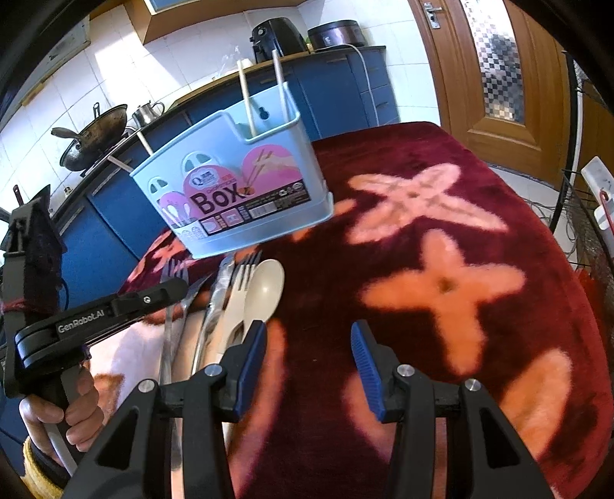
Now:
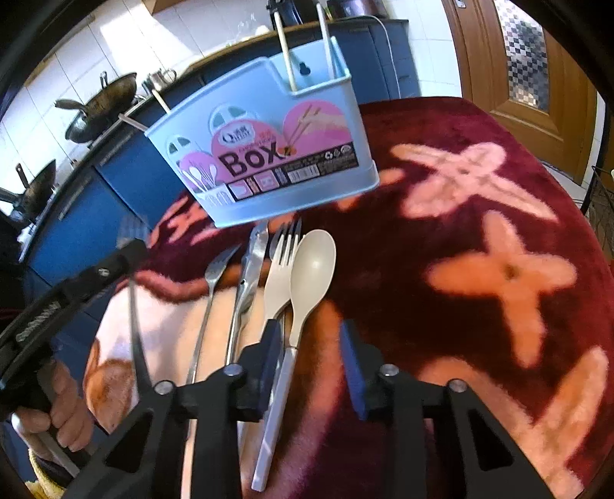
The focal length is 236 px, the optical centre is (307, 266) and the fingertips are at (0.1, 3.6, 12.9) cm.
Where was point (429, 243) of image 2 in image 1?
[366, 265]
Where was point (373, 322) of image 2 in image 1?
[310, 336]
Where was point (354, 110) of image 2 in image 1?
[303, 150]
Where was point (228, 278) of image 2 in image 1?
[199, 302]
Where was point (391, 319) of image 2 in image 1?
[325, 333]
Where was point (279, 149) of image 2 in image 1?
[240, 189]
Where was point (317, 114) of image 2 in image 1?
[269, 157]
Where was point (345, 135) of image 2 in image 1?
[295, 174]
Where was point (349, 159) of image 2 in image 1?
[301, 195]
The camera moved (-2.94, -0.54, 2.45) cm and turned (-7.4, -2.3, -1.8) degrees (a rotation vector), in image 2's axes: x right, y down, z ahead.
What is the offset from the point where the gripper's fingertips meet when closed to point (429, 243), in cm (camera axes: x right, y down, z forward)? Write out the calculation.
Same point in image 1: (366, 265)
Lens distortion: too large to triangulate
Depth ≈ 13.8 cm
Right of the camera ≈ 7.9 cm
Down from the camera ≈ -1.5 cm
Offset = (right, down, depth) − fingertips = (7.9, -1.5, 13.8) − (0.1, 3.6, 12.9) = (7.8, -5.1, 0.9) cm
Between the fingers? no
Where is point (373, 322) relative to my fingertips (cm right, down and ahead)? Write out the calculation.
Same point in image 1: (310, 336)
Lens distortion: small
Without the rotation = (310, 336) rotated by (7.4, 2.3, 1.8) degrees = (318, 304)
Shift in x = 318 − 373 = -55 px
Pixels from centre = 318 − 307 = 11 px
Depth = (focal length × move right − pixels from centre × move ahead) / shift = (236 × (-2.94) − 11 × 2.45) / (-55) = (-693.84 − 26.95) / (-55) = -720.79 / (-55) = 13.1 cm
Right of the camera ≈ 3.9 cm
Down from the camera ≈ 3.3 cm
Offset = (right, down, depth) − fingertips = (3.9, 3.3, 13.1) − (0.1, 3.6, 12.9) = (3.8, -0.3, 0.2) cm
Between the fingers? maybe
